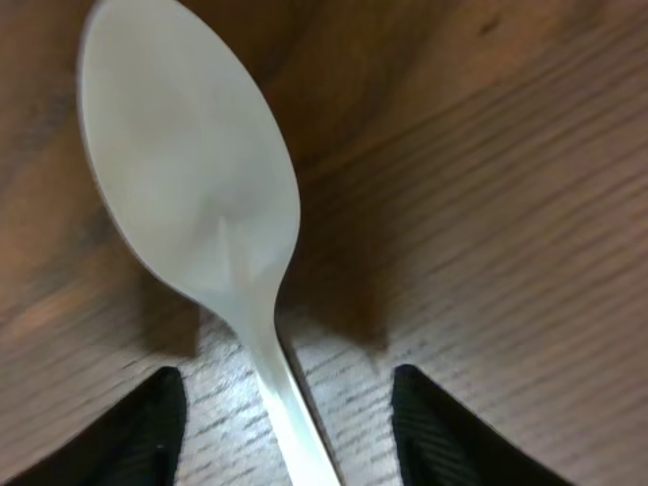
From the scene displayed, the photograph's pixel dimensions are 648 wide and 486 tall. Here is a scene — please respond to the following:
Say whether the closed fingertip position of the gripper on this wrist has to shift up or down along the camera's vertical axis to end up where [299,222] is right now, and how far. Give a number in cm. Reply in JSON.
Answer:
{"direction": "up", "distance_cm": 3.9}

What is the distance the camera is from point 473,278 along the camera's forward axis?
10.5 centimetres

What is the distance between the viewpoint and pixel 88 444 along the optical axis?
0.195 feet

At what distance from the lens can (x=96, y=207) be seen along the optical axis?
0.308 ft

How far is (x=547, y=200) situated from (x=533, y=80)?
0.026 metres

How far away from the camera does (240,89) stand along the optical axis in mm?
85

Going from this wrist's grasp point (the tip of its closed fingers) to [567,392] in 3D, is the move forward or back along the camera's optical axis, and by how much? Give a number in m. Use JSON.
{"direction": "forward", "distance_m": 0.019}

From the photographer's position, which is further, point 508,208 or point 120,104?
point 508,208

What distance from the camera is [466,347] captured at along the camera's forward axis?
10.9cm

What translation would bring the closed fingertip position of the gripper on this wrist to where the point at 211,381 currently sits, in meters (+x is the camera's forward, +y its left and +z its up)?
(0.012, 0.018, 0.000)

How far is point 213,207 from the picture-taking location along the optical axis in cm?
8.9

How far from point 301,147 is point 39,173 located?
58 mm

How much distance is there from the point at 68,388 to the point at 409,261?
90 millimetres

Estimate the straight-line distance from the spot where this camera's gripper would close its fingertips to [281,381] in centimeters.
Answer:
1.3

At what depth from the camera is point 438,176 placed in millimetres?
98

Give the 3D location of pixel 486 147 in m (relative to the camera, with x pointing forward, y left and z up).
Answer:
(0.098, -0.035, 0.020)

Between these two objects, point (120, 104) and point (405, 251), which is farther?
point (405, 251)

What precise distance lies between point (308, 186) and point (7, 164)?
2.64 inches

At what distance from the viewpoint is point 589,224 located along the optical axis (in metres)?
0.103

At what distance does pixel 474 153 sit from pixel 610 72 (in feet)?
0.102

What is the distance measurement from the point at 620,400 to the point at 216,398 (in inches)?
3.94

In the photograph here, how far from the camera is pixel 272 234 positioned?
92 mm

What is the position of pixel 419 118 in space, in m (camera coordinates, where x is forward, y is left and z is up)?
(0.095, -0.020, 0.026)

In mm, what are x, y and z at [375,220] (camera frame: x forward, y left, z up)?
(100, -11, 5)

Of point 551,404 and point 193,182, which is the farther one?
point 551,404
